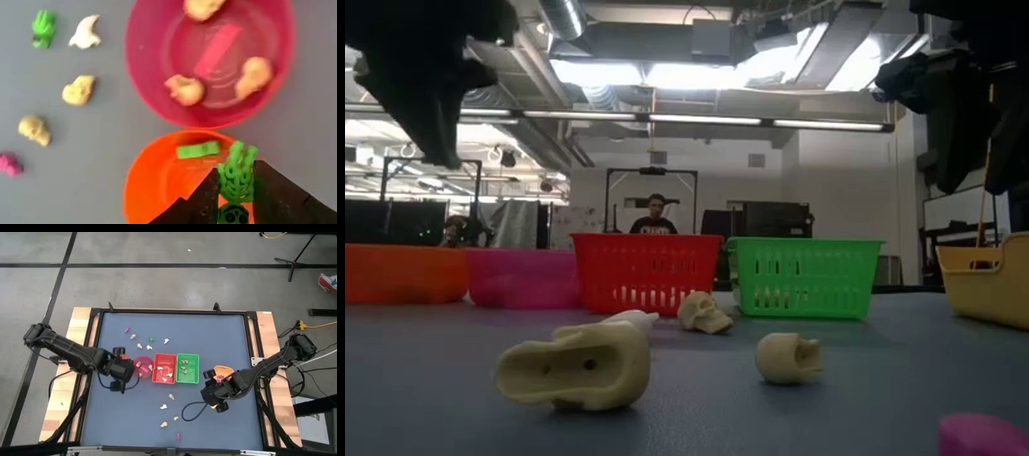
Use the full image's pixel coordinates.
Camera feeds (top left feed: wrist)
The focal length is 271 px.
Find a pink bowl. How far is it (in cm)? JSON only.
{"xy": [209, 50], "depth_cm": 22.2}
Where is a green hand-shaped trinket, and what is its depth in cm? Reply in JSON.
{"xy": [236, 175], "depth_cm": 9.8}
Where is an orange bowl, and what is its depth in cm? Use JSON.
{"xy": [167, 186], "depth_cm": 23.7}
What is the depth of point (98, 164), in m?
0.267
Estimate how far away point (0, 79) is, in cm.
29.2
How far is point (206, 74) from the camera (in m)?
0.225
